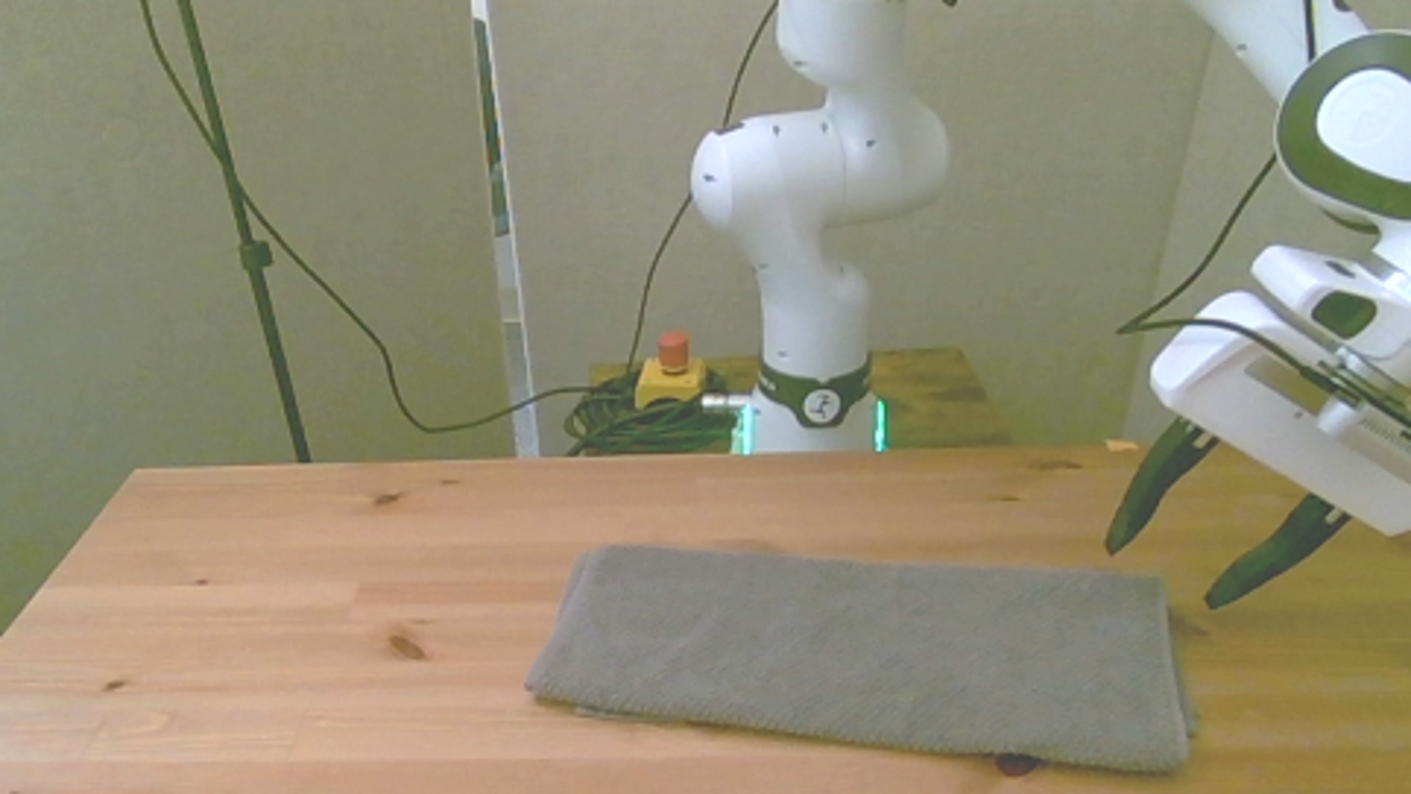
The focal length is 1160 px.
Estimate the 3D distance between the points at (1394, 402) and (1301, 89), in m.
0.183
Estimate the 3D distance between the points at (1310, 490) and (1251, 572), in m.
0.061
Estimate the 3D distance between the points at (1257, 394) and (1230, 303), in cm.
5.5
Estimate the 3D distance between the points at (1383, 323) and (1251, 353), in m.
0.064
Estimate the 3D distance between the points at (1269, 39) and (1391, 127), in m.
0.172
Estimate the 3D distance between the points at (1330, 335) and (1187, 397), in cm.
7.7
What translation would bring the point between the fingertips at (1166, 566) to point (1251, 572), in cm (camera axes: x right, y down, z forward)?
4.8, 0.3, -1.4
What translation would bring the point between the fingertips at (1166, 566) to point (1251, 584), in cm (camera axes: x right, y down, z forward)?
5.1, 1.1, -0.9
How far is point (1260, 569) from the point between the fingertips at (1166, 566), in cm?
5.5
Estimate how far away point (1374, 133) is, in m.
0.613
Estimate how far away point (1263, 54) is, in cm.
74.8
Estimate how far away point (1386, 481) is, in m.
0.694
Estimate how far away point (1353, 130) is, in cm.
61.9
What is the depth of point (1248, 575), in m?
0.744
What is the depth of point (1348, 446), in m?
0.683
